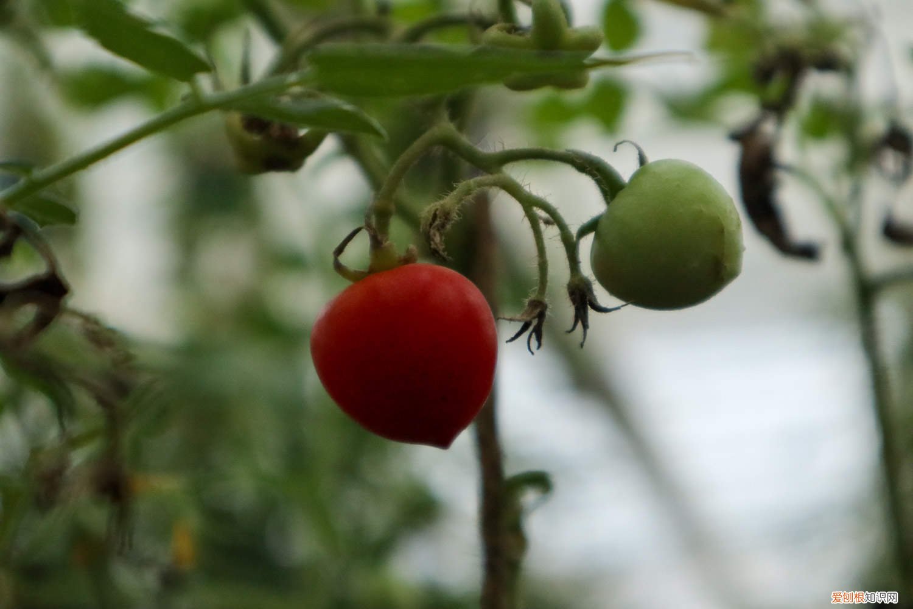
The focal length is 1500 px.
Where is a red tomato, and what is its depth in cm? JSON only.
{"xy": [407, 353], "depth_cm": 25.7}
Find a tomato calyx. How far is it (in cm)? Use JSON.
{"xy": [377, 255], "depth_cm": 27.6}
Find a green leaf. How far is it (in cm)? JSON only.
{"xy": [428, 66], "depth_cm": 22.6}
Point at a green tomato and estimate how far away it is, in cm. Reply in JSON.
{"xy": [668, 237], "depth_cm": 25.6}
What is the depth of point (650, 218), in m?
0.256
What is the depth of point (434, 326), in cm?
25.6
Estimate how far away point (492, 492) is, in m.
0.312
